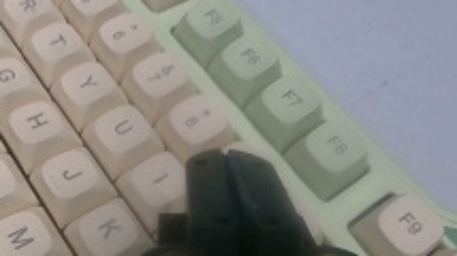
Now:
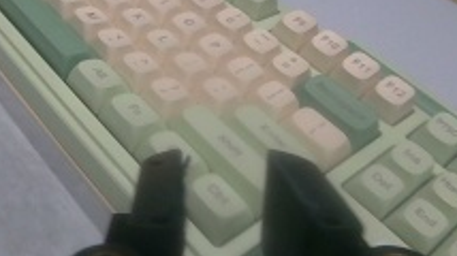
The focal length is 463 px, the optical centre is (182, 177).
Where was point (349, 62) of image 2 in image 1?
out of view
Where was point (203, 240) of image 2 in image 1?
out of view
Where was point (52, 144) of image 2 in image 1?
out of view
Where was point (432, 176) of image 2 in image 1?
out of view
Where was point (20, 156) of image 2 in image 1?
out of view
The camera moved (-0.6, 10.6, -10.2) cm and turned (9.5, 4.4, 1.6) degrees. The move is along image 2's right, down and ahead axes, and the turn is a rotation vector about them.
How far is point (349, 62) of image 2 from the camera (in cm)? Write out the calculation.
Same point in image 1: out of view, so can't triangulate
Depth by eye ≈ 20.6 cm
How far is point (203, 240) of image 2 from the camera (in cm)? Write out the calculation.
Same point in image 1: out of view, so can't triangulate
Depth by eye ≈ 15.0 cm
